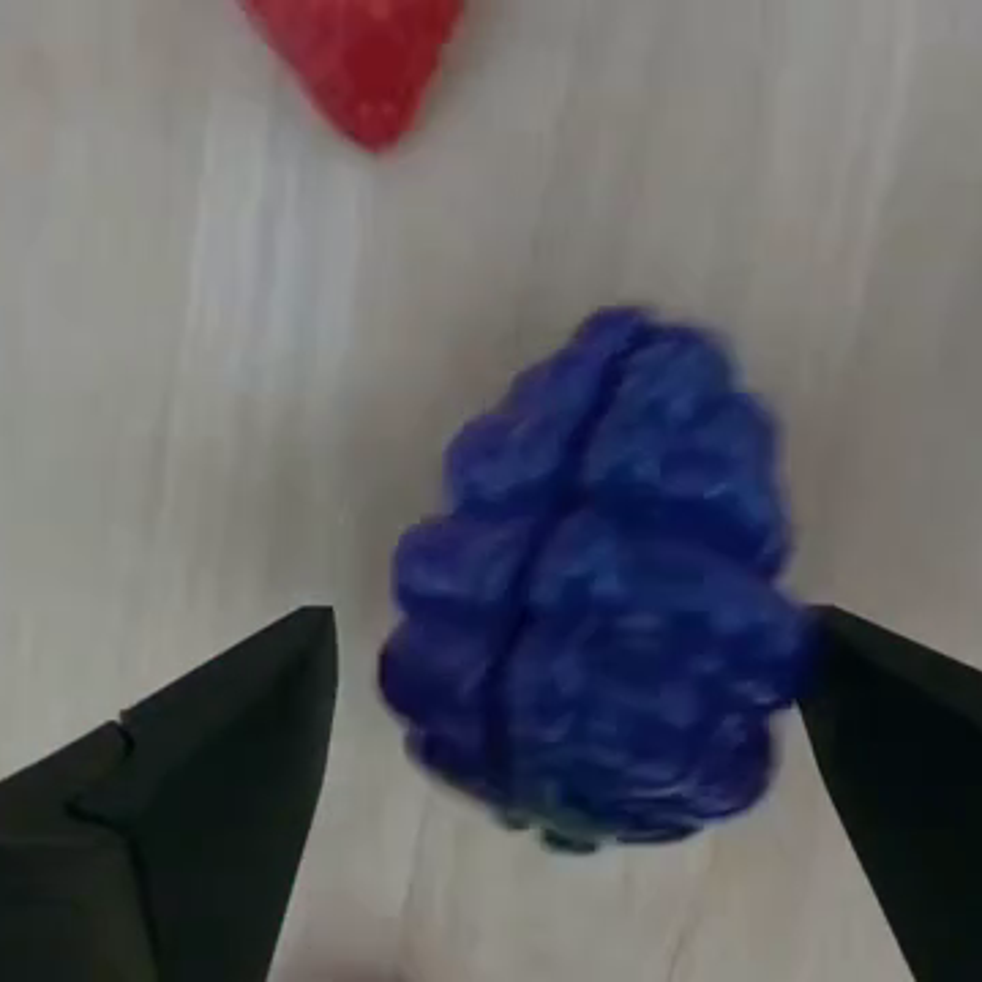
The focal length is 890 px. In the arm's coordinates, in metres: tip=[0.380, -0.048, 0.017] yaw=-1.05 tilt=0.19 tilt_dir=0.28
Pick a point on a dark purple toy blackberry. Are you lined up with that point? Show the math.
Dark purple toy blackberry: pixel (598, 645)
Spot straight below the gripper: (574, 653)
Error right in the picture ≈ 0.000 m
Error up in the picture ≈ 0.007 m
Picture right, in the arm's axes = (cos(yaw), sin(yaw)) = (cos(-1.05), sin(-1.05)) = (0.498, -0.867)
Picture up, in the arm's axes = (-sin(yaw), cos(yaw)) = (0.867, 0.498)
Move = error right · picture right + error up · picture up = 0.000 · (0.498, -0.867) + 0.007 · (0.867, 0.498) = (0.006, 0.003) m
Goal = tip + move = (0.380, -0.048) + (0.006, 0.003) = (0.386, -0.045) m
Length of the move = √(0.006² + 0.003²) = 0.007 m
Lined up (within 0.02 m)? 0.007 < 0.02, so yes
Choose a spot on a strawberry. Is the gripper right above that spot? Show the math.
Strawberry: pixel (361, 45)
Spot straight below the gripper: (574, 653)
Error right in the picture ≈ -0.024 m
Error up in the picture ≈ 0.070 m
Picture right, in the arm's axes = (cos(yaw), sin(yaw)) = (cos(-1.05), sin(-1.05)) = (0.498, -0.867)
Picture up, in the arm's axes = (-sin(yaw), cos(yaw)) = (0.867, 0.498)
Move = error right · picture right + error up · picture up = -0.024 · (0.498, -0.867) + 0.070 · (0.867, 0.498) = (0.049, 0.056) m
Goal = tip + move = (0.380, -0.048) + (0.049, 0.056) = (0.429, 0.008) m
Length of the move = √(0.049² + 0.056²) = 0.074 m
Lined up (within 0.02 m)? 0.074 ≥ 0.02, so no
